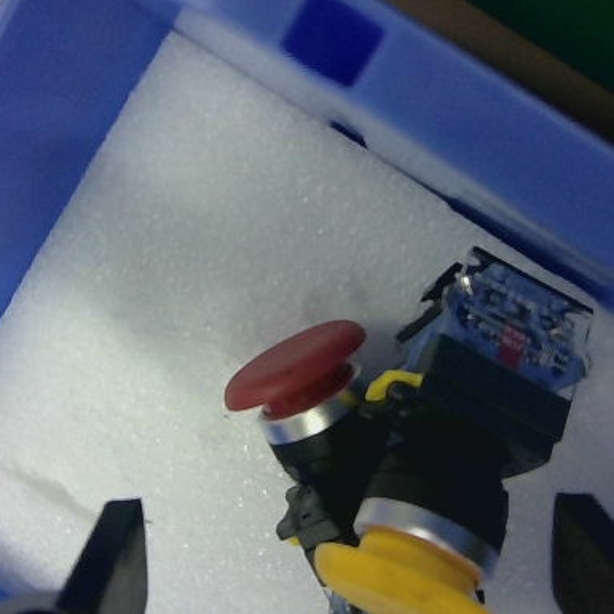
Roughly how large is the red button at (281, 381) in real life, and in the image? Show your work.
True size ≈ 3.6 cm
Edge pixels: (228, 409), (363, 341)
Size in pixels = √((363 − 228)² + (409 − 341)²) = 151 px
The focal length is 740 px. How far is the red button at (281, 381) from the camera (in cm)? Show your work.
Depth = focal length × true size ÷ size in pixels = 740 × 3.6 ÷ 151 = 17.6 cm
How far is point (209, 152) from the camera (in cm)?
20.0
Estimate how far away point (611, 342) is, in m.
0.190
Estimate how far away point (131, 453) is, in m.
0.211
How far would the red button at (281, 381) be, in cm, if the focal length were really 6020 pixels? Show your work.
Depth = focal length × true size ÷ size in pixels = 6020 × 3.6 ÷ 151 = 143.5 cm
